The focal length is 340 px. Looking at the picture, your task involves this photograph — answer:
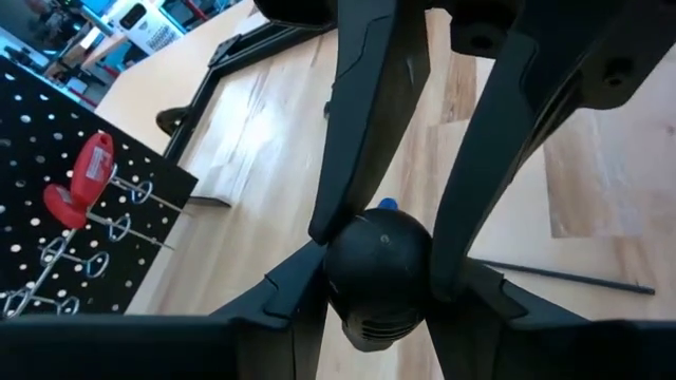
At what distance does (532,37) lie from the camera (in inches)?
2.76

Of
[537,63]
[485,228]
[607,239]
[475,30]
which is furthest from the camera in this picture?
[485,228]

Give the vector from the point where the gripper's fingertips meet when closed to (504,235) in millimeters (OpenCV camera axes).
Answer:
(98, 9, 116)

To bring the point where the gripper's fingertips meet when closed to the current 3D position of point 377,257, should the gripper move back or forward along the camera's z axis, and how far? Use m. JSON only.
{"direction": "back", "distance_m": 0.033}

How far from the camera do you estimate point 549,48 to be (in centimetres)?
6.9

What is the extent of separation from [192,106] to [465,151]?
0.623 metres

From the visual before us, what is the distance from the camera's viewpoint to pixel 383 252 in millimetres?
77

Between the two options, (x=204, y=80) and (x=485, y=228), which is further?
(x=204, y=80)

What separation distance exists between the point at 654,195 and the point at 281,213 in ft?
0.959

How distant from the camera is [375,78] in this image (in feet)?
0.273

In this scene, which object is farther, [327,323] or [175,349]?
[327,323]

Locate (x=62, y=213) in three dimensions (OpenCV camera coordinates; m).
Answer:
(-0.230, 0.017, 0.280)

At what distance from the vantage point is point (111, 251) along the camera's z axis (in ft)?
1.175

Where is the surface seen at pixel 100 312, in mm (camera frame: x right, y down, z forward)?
(-251, 126, 354)

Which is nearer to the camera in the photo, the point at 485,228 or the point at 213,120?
the point at 485,228

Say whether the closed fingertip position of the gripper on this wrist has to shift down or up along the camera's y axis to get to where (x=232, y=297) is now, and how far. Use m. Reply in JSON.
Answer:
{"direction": "down", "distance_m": 0.082}

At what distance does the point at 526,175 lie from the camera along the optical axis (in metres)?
0.240

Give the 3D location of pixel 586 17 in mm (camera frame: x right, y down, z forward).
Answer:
(47, -34, 65)

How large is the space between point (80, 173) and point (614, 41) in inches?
14.68

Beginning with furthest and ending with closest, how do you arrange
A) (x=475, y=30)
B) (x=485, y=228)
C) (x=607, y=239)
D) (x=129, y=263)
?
(x=129, y=263) → (x=485, y=228) → (x=607, y=239) → (x=475, y=30)

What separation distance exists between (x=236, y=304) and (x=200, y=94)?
0.632m

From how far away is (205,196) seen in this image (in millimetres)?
423

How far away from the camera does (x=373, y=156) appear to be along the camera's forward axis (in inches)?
3.59

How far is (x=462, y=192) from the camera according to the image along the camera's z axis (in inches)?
2.83

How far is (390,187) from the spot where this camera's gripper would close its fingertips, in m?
0.194

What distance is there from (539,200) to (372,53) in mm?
193

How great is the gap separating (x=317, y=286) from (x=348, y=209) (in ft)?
0.065
